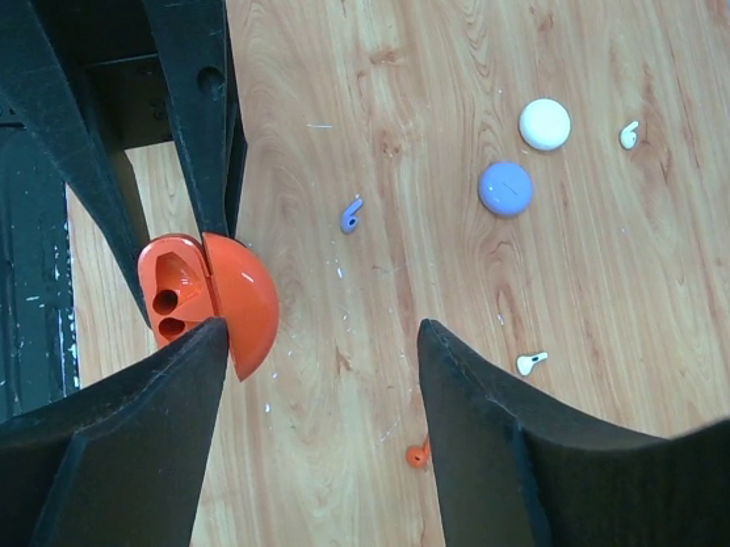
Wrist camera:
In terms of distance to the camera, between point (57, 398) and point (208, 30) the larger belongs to point (57, 398).
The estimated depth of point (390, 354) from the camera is 43.8cm.
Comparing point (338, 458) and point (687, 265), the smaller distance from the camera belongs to point (338, 458).
